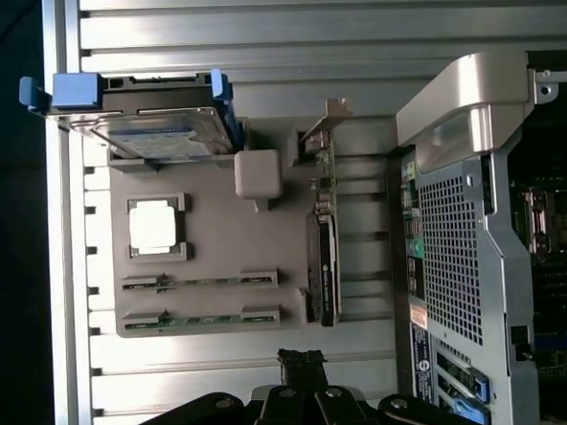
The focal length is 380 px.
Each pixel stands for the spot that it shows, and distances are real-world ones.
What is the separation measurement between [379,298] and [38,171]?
47.87 inches

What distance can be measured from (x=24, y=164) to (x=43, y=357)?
24.04 inches

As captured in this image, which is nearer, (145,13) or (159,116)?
(159,116)

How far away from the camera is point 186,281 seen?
0.36m

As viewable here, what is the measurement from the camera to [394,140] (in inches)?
13.46

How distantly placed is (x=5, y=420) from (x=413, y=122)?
4.776 feet

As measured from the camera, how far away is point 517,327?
211 mm

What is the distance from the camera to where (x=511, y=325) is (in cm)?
21.1

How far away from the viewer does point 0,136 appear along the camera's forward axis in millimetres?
1200

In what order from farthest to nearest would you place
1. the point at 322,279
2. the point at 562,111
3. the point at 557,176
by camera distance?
the point at 557,176, the point at 562,111, the point at 322,279

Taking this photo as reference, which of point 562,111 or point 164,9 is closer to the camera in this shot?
point 562,111

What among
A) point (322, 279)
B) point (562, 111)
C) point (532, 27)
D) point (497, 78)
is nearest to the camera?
point (497, 78)

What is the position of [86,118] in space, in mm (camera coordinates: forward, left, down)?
(230, 120, -58)

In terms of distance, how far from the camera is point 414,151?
13.24 inches

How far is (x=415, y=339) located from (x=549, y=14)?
36.4cm

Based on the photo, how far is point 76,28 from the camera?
0.38 m

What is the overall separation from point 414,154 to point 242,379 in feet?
0.88

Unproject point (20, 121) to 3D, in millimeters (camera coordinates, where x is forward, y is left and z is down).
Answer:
(1205, 845, -294)

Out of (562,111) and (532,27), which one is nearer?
(562,111)

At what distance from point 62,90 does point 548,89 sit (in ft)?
0.94

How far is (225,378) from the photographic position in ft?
1.19

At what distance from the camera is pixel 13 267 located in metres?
1.17

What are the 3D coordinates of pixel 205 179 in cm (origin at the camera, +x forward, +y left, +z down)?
(37.2, 7.7, -3.2)
